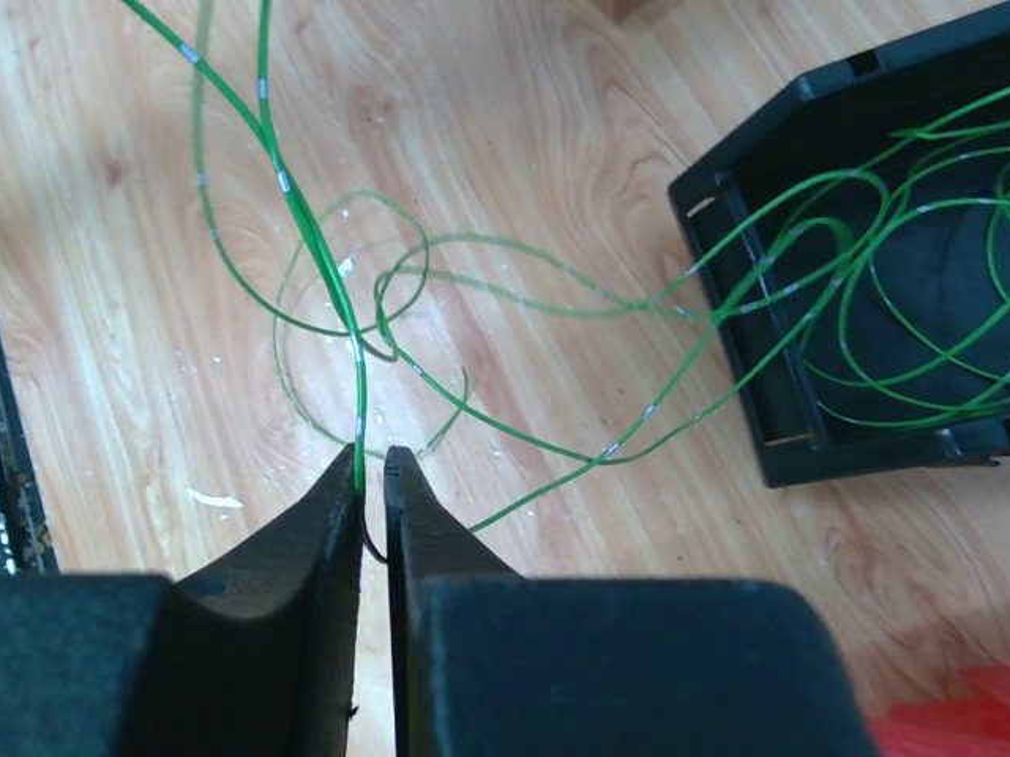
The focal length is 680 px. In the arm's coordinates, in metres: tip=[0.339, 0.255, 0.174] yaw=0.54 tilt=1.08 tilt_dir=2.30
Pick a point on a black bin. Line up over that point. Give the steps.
Black bin: pixel (879, 454)
Spot straight below the gripper: (513, 481)
Error right in the image ~ 0.122 m
Error up in the image ~ 0.005 m
Image right, in the arm's axes = (cos(yaw), sin(yaw)) = (cos(0.54), sin(0.54)) = (0.858, 0.514)
Image up, in the arm's axes = (-sin(yaw), cos(yaw)) = (-0.514, 0.858)
Move = error right * image right + error up * image up = 0.122 * (0.858, 0.514) + 0.005 * (-0.514, 0.858) = (0.102, 0.067) m
New position = tip + move = (0.339, 0.255) + (0.102, 0.067) = (0.441, 0.322) m
Length of the move = sqrt(0.102**2 + 0.067**2) = 0.122 m
Lined up already (within 0.02 m)? 0.122 >= 0.02, so no
